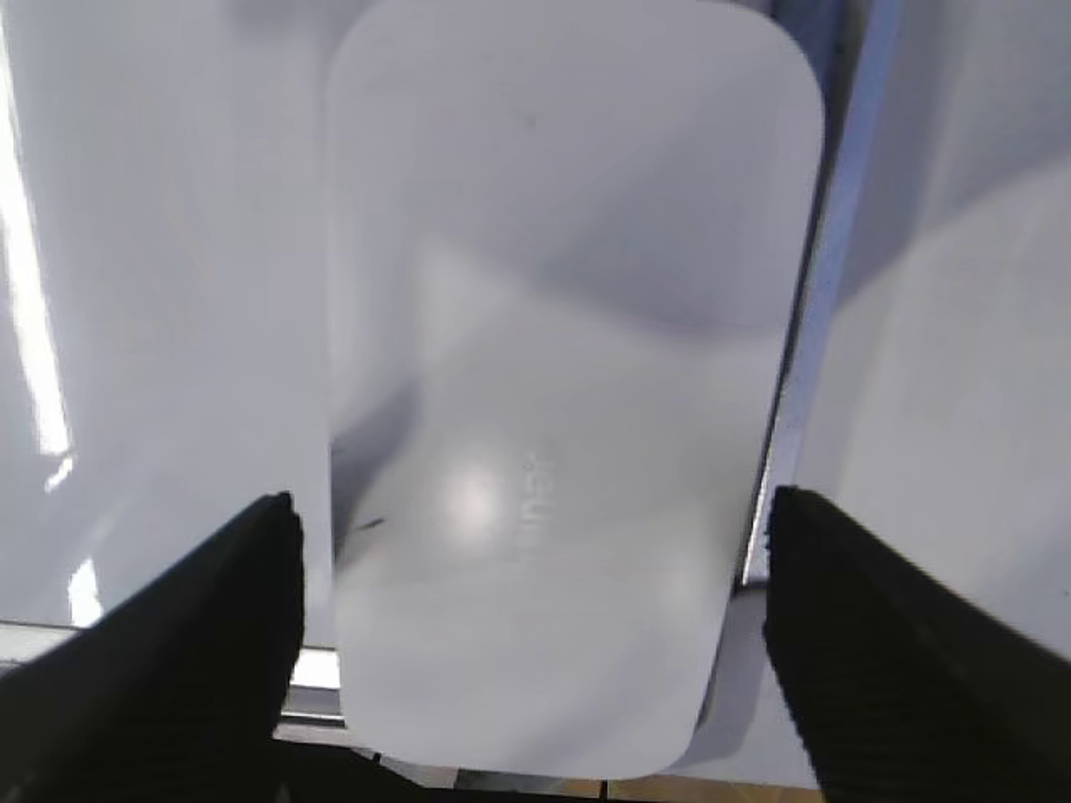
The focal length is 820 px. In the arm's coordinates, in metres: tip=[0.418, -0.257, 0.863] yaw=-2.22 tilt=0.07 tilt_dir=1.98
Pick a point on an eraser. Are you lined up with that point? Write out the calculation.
Eraser: at (561, 385)
Spot straight below the gripper: (531, 542)
Gap right in the image ≈ 0.004 m
Gap up in the image ≈ 0.026 m
Image right, in the arm's axes = (cos(yaw), sin(yaw)) = (cos(-2.22), sin(-2.22)) = (-0.605, -0.797)
Image up, in the arm's axes = (-sin(yaw), cos(yaw)) = (0.797, -0.605)
Move = gap right × image right + gap up × image up = 0.004 × (-0.605, -0.797) + 0.026 × (0.797, -0.605) = (0.018, -0.019) m
New position = tip + move = (0.418, -0.257) + (0.018, -0.019) = (0.436, -0.276) m
Distance to move = √(0.018² + (-0.019)²) = 0.026 m
Lined up (within 0.02 m)? 0.026 ≥ 0.02, so no
